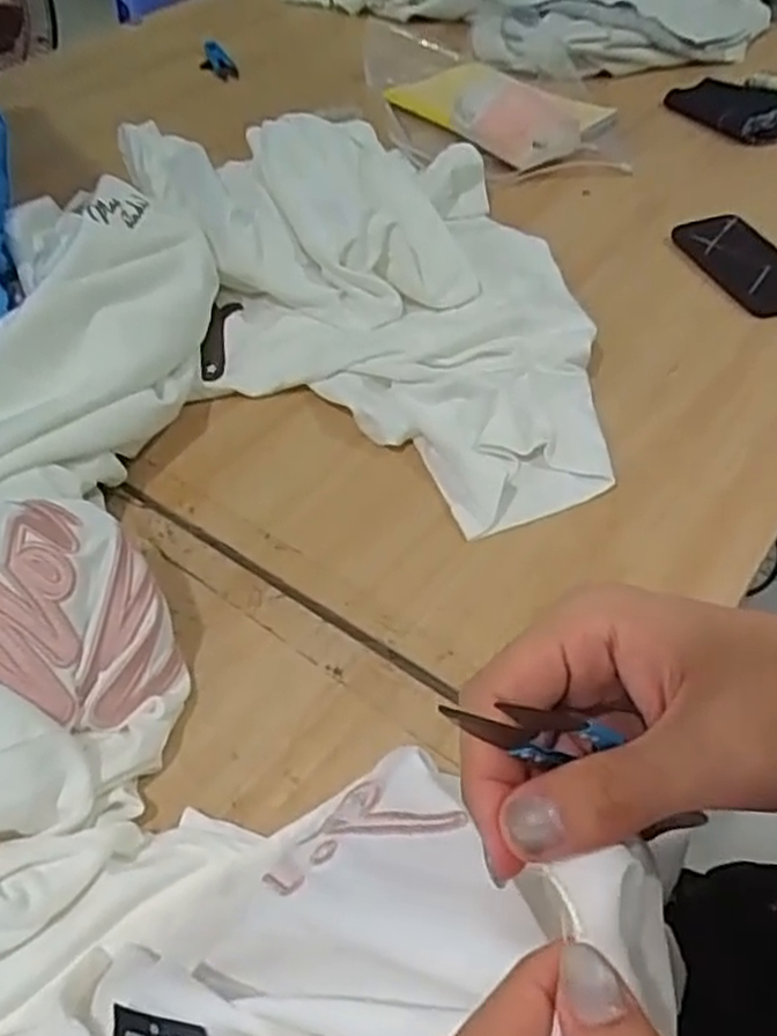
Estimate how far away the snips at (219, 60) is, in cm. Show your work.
Edge pixels: (205, 41), (238, 79)
Actual size ≈ 7.3 cm
Apparent size = sqrt((238 - 205)^2 + (79 - 41)^2) = 50 px
Focal length ≈ 810 px
Depth = focal length * actual size / apparent size = 810 * 7.3 / 50 = 118.3 cm
